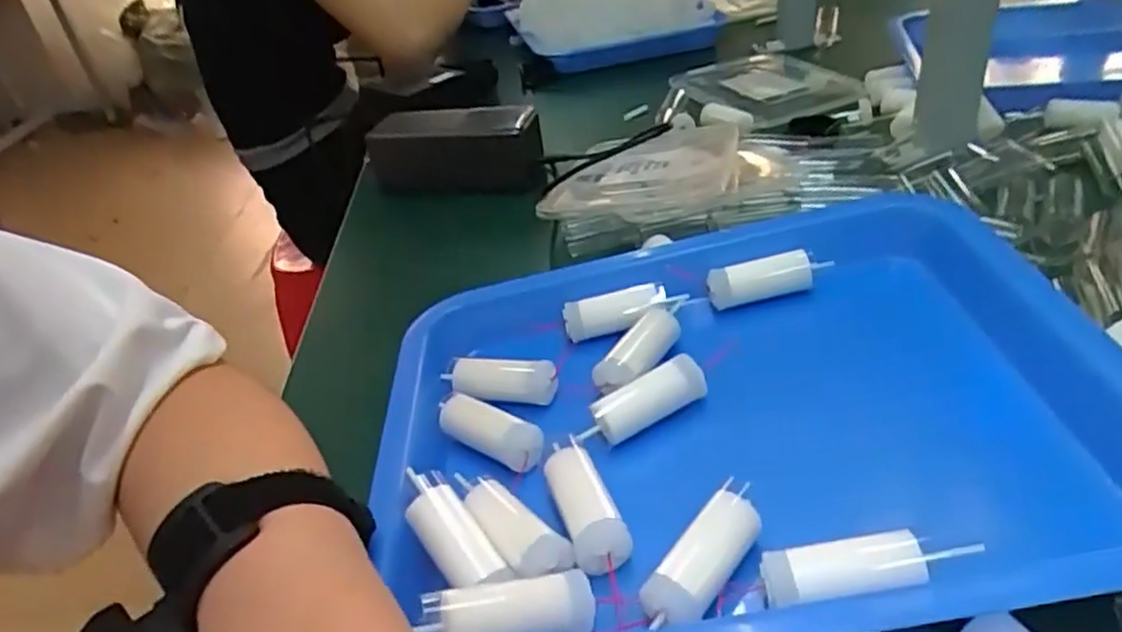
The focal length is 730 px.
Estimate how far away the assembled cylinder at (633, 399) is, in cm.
31.5
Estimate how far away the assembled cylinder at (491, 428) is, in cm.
32.4
